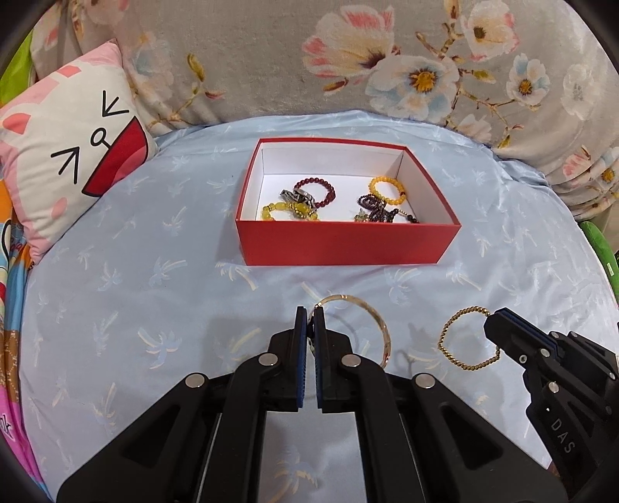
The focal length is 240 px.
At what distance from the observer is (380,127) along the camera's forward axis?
0.456 metres

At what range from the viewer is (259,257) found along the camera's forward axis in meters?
0.238

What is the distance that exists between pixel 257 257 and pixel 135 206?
0.252m

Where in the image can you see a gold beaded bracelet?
[466,339]

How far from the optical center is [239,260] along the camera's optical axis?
0.826 ft

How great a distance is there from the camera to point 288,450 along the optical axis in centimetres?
13.5

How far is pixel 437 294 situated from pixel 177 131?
59.4cm

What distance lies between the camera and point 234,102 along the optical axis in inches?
16.74

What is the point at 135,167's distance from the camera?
0.375m

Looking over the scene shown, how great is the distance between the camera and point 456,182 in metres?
0.388

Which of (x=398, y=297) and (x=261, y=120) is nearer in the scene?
(x=398, y=297)

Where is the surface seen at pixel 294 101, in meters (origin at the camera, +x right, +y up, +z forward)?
(-0.033, 0.327, 0.447)

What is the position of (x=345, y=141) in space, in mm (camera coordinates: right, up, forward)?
(54, 165, 327)

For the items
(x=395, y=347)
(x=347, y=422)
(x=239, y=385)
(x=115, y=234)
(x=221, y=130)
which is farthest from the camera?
(x=221, y=130)

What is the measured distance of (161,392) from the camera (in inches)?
5.97

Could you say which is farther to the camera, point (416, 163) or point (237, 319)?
point (416, 163)

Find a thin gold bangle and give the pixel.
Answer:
[380, 322]

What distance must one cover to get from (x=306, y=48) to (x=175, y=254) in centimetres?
42.8

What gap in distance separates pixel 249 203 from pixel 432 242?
205 mm
